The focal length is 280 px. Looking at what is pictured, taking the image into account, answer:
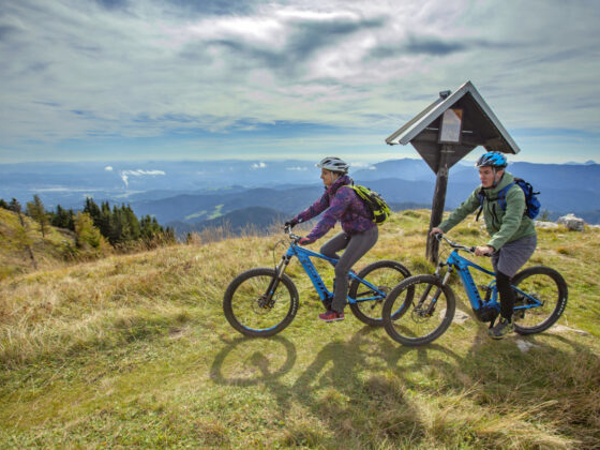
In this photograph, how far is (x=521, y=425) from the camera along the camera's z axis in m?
2.92

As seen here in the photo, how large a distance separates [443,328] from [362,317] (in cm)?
133

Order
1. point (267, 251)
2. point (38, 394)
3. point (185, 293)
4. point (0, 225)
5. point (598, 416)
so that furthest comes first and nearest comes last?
point (0, 225), point (267, 251), point (185, 293), point (38, 394), point (598, 416)

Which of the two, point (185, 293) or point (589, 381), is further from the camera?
point (185, 293)

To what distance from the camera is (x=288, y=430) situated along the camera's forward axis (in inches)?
120

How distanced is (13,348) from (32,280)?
7.55 m

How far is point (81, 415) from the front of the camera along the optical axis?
11.0 ft

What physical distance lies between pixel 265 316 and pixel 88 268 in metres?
8.37

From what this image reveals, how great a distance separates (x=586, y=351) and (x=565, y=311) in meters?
1.83

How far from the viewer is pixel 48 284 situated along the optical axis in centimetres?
766

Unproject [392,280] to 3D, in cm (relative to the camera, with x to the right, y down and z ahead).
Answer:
(183, 109, 546)

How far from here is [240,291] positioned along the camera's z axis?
533 cm

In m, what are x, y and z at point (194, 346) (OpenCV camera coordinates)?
(-1.70, 1.98, 4.60)

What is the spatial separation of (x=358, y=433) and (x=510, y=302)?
3274 millimetres

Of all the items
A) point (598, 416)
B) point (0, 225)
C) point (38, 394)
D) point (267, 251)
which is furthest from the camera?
point (0, 225)

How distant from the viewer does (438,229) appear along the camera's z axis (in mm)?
4637

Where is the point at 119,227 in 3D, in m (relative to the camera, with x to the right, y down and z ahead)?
(-41.16, 0.65, 65.41)

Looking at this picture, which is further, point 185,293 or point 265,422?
point 185,293

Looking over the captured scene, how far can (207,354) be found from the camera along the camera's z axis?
4429mm

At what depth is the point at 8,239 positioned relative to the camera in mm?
61473

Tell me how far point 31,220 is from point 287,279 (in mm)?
87919

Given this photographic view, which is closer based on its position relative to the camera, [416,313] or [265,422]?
[265,422]

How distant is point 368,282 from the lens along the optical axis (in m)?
5.10
